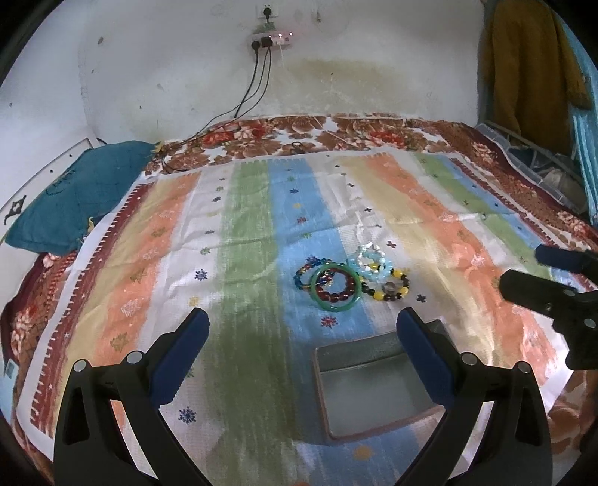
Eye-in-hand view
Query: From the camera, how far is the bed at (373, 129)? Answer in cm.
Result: 84.3
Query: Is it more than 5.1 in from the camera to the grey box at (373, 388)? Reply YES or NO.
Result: YES.
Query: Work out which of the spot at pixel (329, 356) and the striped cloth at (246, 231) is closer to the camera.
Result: spot at pixel (329, 356)
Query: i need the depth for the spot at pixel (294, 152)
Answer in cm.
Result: 75.0
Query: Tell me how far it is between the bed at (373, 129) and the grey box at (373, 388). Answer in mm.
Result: 933
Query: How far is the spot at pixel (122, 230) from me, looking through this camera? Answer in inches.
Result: 18.3
